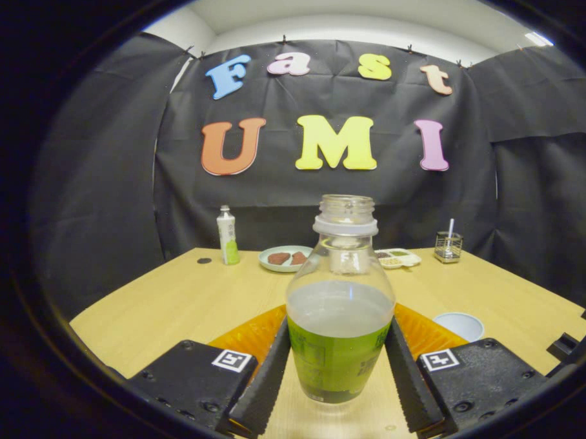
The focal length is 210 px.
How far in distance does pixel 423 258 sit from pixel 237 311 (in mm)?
631

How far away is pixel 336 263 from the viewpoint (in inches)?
3.77

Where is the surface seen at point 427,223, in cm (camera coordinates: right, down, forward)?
(58.7, 1.9, 77.9)

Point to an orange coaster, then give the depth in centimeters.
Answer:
(245,336), 9.6 centimeters

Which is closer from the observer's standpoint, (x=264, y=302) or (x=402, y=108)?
(x=264, y=302)

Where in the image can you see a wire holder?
(448, 246)

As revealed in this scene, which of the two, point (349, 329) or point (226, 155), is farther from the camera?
point (226, 155)

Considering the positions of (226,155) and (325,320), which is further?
(226,155)

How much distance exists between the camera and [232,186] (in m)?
0.871

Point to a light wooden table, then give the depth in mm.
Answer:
(174,301), 375 mm

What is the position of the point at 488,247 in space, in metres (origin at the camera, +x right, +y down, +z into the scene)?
(1.025, 0.174, 0.726)

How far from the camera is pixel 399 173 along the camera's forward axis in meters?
0.781

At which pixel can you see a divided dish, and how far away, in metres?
(399, 258), 0.610 metres

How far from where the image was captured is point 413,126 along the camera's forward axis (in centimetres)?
76.5

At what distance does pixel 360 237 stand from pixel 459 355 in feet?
0.266

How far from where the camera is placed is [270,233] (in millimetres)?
866

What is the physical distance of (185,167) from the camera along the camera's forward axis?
0.869 meters

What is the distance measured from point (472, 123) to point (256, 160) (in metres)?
1.166

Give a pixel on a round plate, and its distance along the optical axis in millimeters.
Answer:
(285,258), 676 millimeters

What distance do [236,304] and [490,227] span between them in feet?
3.920

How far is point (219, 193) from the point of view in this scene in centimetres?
87.6

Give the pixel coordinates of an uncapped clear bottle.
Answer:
[340,301]

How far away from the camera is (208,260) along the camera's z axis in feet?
2.280
